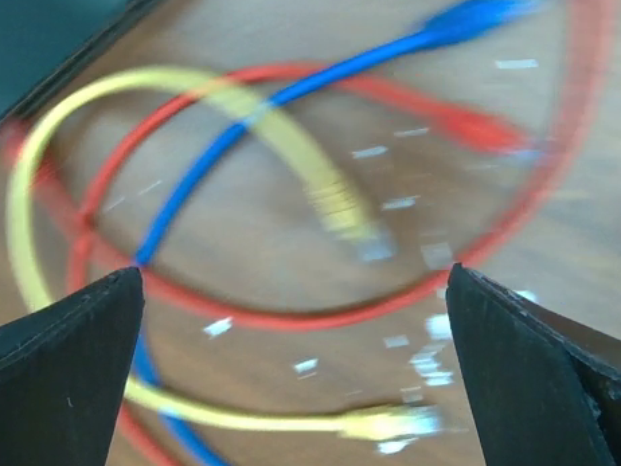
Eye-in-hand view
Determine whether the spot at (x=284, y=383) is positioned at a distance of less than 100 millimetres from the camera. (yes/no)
no

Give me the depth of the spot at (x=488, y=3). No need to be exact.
About 193 millimetres.

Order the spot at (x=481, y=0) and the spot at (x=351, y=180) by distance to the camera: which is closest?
The spot at (x=481, y=0) is nearer.

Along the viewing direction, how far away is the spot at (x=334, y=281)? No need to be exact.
247 millimetres, roughly.

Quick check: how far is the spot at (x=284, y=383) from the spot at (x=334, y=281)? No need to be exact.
Somewhere around 61 millimetres.

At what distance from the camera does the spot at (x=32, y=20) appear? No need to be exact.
Maybe 213 millimetres.

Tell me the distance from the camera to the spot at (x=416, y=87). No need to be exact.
It's 217 millimetres away.

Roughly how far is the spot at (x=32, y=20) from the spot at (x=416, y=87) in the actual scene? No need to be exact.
I'd say 162 millimetres.

